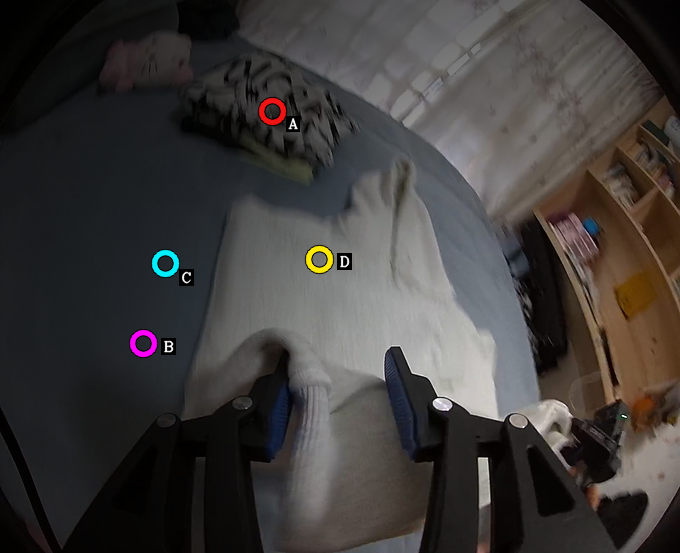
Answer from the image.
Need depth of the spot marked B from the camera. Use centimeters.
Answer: 18.9 centimetres
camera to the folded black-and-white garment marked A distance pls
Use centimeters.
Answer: 37.6 centimetres
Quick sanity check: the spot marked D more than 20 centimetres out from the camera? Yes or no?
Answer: yes
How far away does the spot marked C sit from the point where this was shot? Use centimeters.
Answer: 23.9 centimetres
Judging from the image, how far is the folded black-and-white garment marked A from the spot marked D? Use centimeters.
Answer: 28.8 centimetres
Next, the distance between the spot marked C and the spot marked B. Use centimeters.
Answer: 9.2 centimetres
